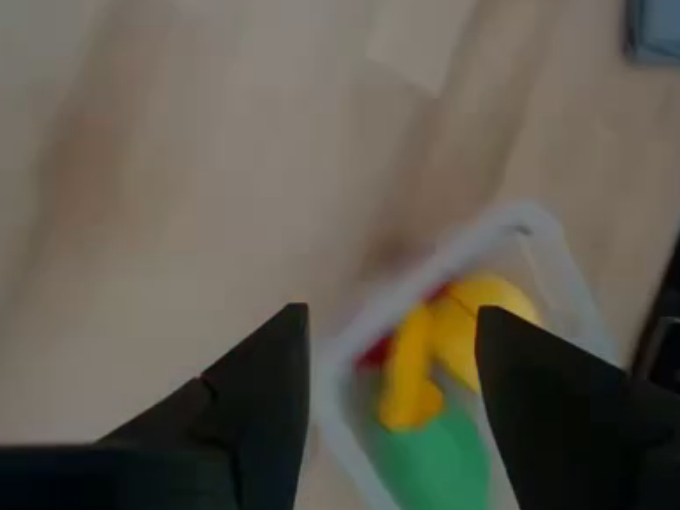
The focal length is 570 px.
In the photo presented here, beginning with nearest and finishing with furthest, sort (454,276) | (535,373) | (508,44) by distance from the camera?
(535,373) < (454,276) < (508,44)

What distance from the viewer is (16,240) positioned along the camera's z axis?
0.619 feet

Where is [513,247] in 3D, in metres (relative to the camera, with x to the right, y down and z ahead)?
(0.087, -0.004, 0.285)

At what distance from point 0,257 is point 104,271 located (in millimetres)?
33

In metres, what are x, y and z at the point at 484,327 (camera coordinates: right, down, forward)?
(0.026, 0.013, 0.102)

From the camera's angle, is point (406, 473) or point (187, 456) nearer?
point (187, 456)

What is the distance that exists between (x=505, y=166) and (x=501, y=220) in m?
0.07

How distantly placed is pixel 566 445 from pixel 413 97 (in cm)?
19.7

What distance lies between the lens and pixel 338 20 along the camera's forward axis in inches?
8.86

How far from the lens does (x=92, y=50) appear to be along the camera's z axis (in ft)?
0.62

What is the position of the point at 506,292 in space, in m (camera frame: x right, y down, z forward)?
(0.069, 0.015, 0.235)

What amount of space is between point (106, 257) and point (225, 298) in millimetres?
47

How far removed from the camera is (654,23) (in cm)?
28.5

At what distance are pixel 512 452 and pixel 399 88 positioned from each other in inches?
7.23

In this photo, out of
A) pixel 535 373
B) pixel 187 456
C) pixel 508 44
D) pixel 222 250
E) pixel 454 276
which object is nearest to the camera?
pixel 187 456

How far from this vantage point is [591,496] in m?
0.07

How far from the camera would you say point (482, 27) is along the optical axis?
0.26 metres

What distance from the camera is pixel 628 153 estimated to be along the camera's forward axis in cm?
31.6

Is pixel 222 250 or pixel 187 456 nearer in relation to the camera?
pixel 187 456

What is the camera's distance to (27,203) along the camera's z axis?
0.19 m

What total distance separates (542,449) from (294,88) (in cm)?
17.6

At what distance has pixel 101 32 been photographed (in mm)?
189

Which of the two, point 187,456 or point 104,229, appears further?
point 104,229
